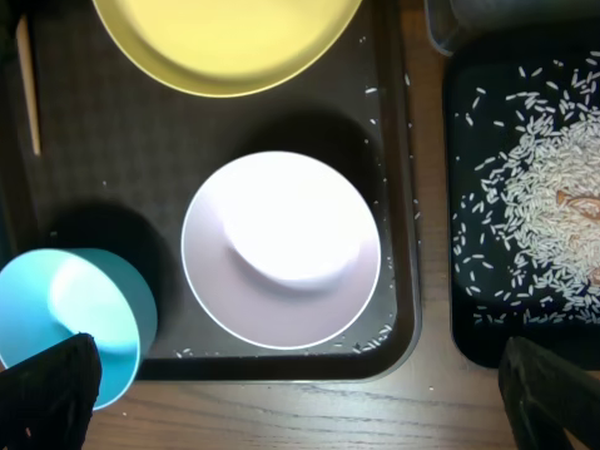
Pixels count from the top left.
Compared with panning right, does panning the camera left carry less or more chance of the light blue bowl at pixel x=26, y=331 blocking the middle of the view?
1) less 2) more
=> 2)
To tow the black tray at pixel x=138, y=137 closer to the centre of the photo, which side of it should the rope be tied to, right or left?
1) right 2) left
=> 1)
